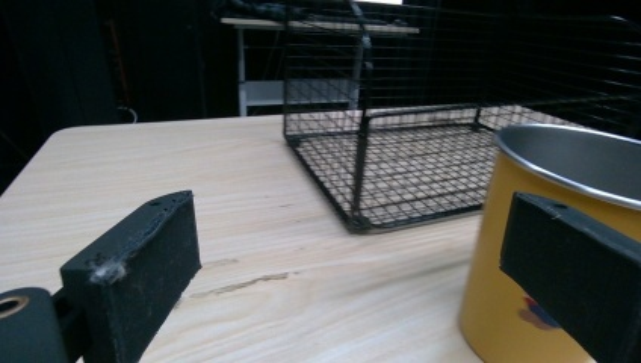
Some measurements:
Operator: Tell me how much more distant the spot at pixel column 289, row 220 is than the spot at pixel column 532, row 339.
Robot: 0.127 m
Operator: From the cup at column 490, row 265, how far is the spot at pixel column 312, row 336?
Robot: 0.100 m
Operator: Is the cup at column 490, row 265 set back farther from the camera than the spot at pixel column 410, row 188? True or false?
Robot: false
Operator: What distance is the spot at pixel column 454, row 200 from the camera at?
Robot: 0.318 m
